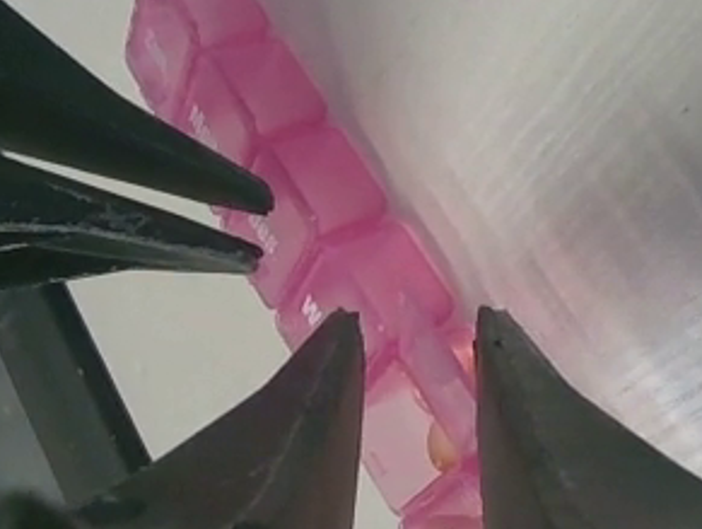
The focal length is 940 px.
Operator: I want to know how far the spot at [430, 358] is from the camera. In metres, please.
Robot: 0.199 metres
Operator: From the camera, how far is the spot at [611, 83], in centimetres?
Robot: 15.8 centimetres
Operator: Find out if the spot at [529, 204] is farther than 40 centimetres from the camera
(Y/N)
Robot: N
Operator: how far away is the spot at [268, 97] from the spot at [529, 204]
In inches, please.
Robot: 2.9 inches
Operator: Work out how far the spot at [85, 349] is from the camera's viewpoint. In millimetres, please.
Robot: 471 millimetres
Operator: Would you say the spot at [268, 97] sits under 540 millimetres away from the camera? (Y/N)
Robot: Y
